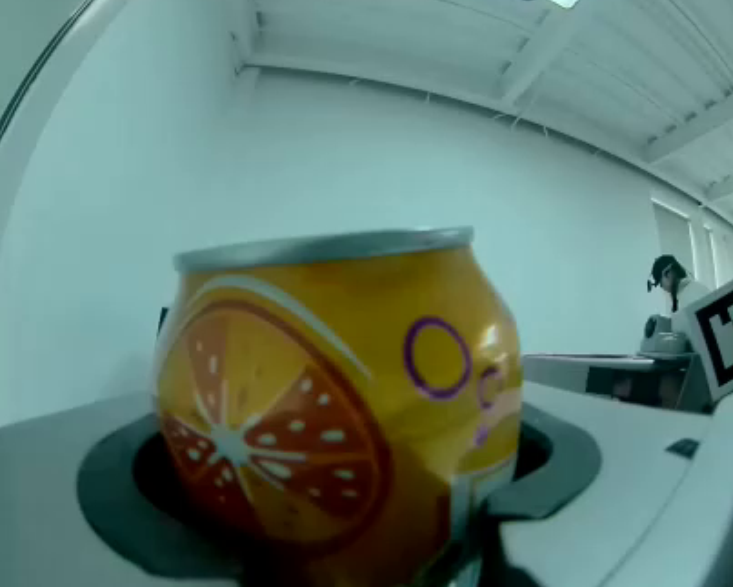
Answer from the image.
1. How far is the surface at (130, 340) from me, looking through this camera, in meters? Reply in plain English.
1.02 m from the camera.
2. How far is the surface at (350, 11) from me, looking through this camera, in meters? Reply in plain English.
1.14 m from the camera.
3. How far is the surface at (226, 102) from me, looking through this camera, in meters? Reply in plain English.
1.40 m from the camera.
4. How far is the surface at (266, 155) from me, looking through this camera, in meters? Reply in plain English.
1.50 m from the camera.
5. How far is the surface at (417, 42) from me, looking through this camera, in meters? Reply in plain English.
1.36 m from the camera.
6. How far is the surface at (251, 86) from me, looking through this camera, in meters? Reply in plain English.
1.44 m from the camera.
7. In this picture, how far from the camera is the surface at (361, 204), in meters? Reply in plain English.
Approximately 1.61 m.
